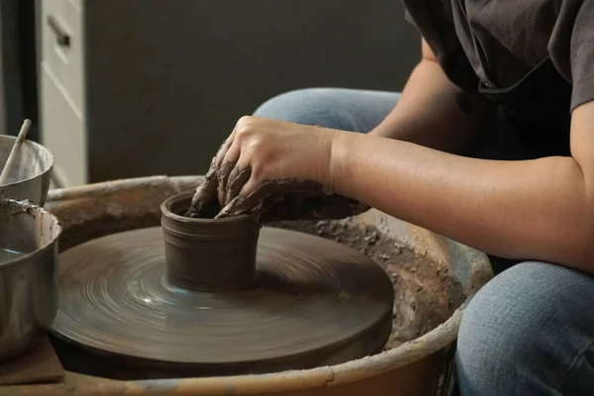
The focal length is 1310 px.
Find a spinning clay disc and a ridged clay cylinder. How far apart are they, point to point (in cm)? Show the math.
Spinning clay disc: at (226, 325), depth ≈ 117.2 cm
Ridged clay cylinder: at (208, 248), depth ≈ 121.1 cm
Offset in the image plane ≈ 6.9 cm
Depth offset = 121.1 - 117.2 = 3.9 cm
Total distance = √(offset in the image plane² + depth offset²) = √(6.9² + 3.9²) = 7.9 cm
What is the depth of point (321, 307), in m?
1.219
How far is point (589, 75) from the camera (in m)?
1.071
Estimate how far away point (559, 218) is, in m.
1.083
